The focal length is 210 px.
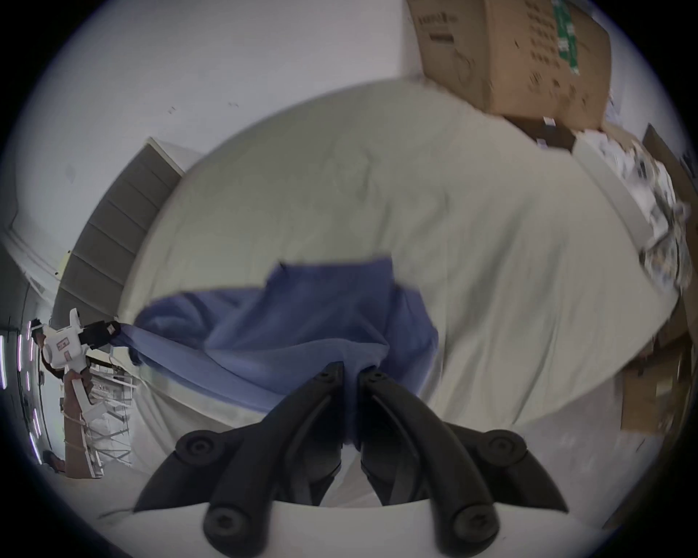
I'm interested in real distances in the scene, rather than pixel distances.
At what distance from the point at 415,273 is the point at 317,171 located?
0.877 feet

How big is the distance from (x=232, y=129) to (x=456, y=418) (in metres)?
1.327

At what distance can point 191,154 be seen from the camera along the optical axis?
0.845 m

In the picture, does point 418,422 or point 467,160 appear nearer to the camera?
point 418,422

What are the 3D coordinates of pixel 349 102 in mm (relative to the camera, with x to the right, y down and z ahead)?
(1, -566, 503)

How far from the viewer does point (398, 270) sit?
0.217 meters

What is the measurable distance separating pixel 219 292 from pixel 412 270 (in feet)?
0.925

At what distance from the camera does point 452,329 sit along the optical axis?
175mm

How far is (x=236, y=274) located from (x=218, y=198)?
0.300 meters

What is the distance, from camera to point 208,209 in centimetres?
43.6

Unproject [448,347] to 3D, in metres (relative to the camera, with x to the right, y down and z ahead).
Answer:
(0.091, 0.062, 0.169)

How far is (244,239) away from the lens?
322mm

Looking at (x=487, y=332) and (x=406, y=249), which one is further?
(x=406, y=249)

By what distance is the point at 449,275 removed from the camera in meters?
0.198

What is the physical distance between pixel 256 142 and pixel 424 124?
539 mm

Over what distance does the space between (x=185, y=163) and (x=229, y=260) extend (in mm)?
1212

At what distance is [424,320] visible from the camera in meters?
0.185

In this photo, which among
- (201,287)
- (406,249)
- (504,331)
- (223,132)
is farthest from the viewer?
(223,132)

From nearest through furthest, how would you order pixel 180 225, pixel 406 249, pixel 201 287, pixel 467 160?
pixel 406 249 < pixel 467 160 < pixel 201 287 < pixel 180 225

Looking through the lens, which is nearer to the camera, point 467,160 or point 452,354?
point 452,354

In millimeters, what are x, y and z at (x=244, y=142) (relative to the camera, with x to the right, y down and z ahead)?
(-402, -525, 615)

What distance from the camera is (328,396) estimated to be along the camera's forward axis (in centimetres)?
7.5

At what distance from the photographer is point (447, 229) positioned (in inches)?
8.71
